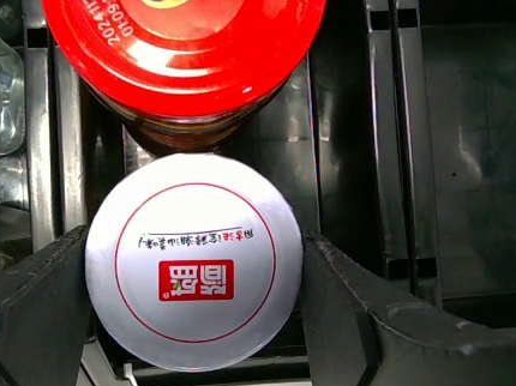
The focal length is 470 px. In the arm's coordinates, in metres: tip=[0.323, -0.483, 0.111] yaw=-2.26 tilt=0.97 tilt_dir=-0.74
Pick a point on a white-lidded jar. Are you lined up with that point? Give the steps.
White-lidded jar: at (195, 251)
Spot straight below the gripper: (197, 239)
Error right in the picture: about -0.002 m
Error up in the picture: about -0.002 m
Picture right, in the arm's axes = (cos(yaw), sin(yaw)) = (cos(-2.26), sin(-2.26)) = (-0.636, -0.772)
Picture up, in the arm's axes = (-sin(yaw), cos(yaw)) = (0.772, -0.636)
Move = error right * picture right + error up * picture up = -0.002 * (-0.636, -0.772) + (-0.002) * (0.772, -0.636) = (0.000, 0.003) m
Target = tip + move = (0.323, -0.483) + (0.000, 0.003) = (0.323, -0.480) m
Length of the move = sqrt(0.000^2 + 0.003^2) = 0.003 m
Lined up (within 0.02 m)? 0.003 < 0.02, so yes
